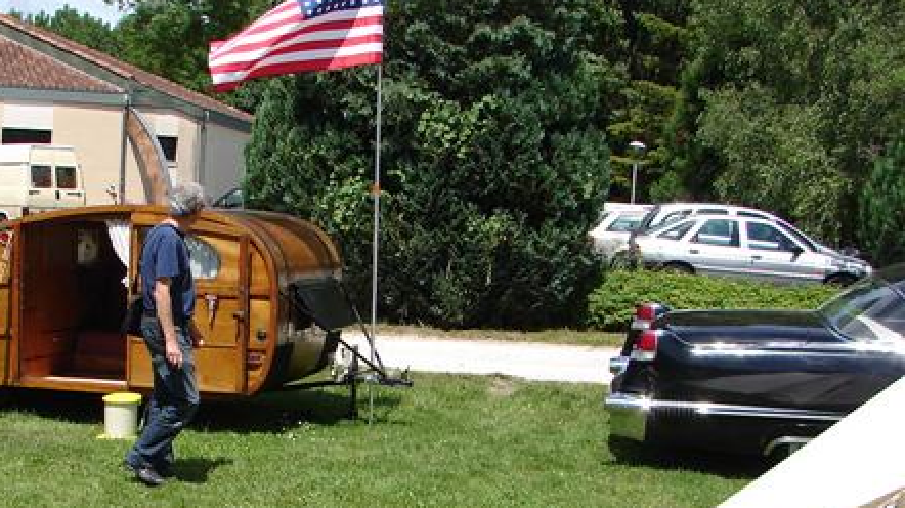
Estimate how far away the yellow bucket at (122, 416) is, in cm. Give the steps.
Edge pixels: (122, 392), (122, 440)
True span ≈ 35.2 cm
Span in pixels = 440 - 392 = 48 px
Focal length ≈ 1410 px
Distance = focal length × true span / span in pixels = 1410 × 35.2 / 48 = 1034.0 cm
